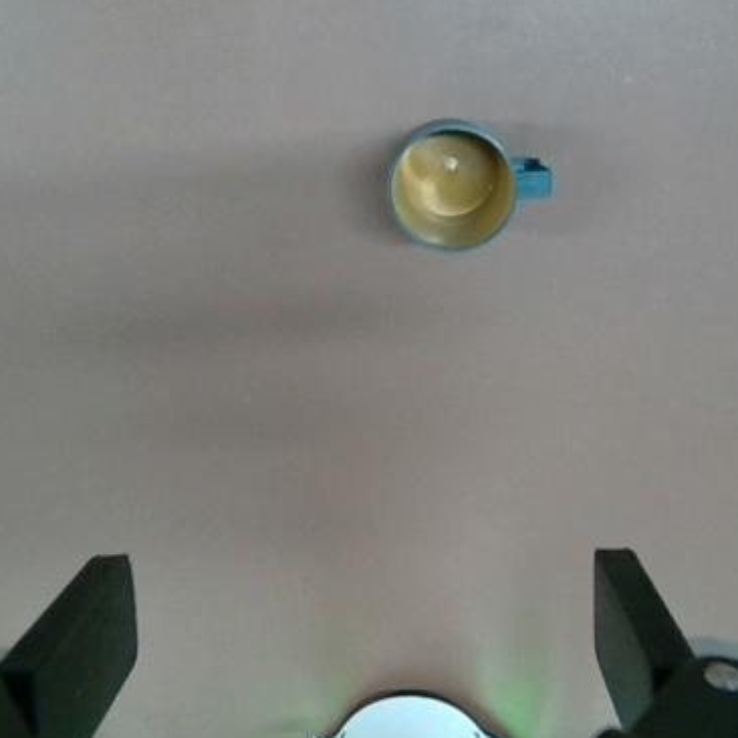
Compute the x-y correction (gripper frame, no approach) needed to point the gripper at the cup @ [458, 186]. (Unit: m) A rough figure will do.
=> You'd move 0.05 m right and 0.08 m up.
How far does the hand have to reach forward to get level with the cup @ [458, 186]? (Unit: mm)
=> About 425 mm along the axis.
